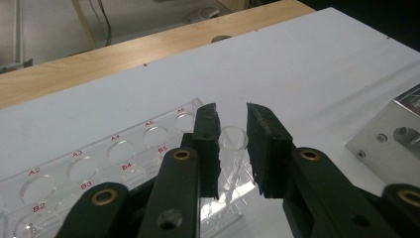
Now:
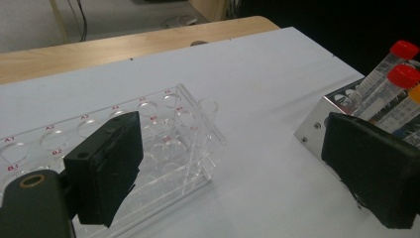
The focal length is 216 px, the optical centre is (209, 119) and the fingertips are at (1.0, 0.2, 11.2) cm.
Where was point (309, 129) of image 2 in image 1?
[369, 141]
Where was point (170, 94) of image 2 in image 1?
[185, 113]
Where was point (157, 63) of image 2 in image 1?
[174, 67]
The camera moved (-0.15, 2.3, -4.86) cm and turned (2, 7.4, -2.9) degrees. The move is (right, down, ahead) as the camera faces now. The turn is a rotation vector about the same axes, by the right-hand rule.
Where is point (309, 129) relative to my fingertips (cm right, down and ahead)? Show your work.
Match in image 1: (369, 141)
Lens distortion: small
Without the rotation = (369, 141) rotated by (-2, -7.4, 2.9) degrees = (329, 153)
Disparity in y = 153 - 129 = 24 px
Pixels from centre = 153 - 119 = 34 px
Depth = (focal length * move down - pixels from centre * move ahead) / disparity = (216 * 2.3 - 34 * (-4.86)) / 24 = (496.8 - (-165.24)) / 24 = 662.04 / 24 = 27.6 cm
Right of the camera = (x - centre x) * depth / focal length = (309 - 209) * 27.6 / 216 = 12.8 cm
Down from the camera = (y - centre y) * depth / focal length = (129 - 119) * 27.6 / 216 = 1.3 cm
Offset = (right, down, depth) - fingertips = (12.8, 1.3, 27.6) - (1.0, 0.2, 11.2) = (11.8, 1.1, 16.4) cm
Would the fingertips close on that exact spot? no
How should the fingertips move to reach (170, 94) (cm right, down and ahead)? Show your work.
Match in image 1: (185, 113)
Lens distortion: small
Without the rotation = (185, 113) rotated by (-2, -7.4, 2.9) degrees = (156, 119)
Disparity in y = 119 - 94 = 25 px
Pixels from centre = 119 - 119 = 0 px
Depth = (focal length * move down - pixels from centre * move ahead) / disparity = (216 * 2.3 - 0 * (-4.86)) / 25 = (496.8 - 0) / 25 = 496.8 / 25 = 19.9 cm
Right of the camera = (x - centre x) * depth / focal length = (170 - 209) * 19.9 / 216 = -3.6 cm
Down from the camera = (y - centre y) * depth / focal length = (94 - 119) * 19.9 / 216 = -2.3 cm
Offset = (right, down, depth) - fingertips = (-3.6, -2.3, 19.9) - (1.0, 0.2, 11.2) = (-4.6, -2.5, 8.7) cm
Would the fingertips close on that exact spot? no
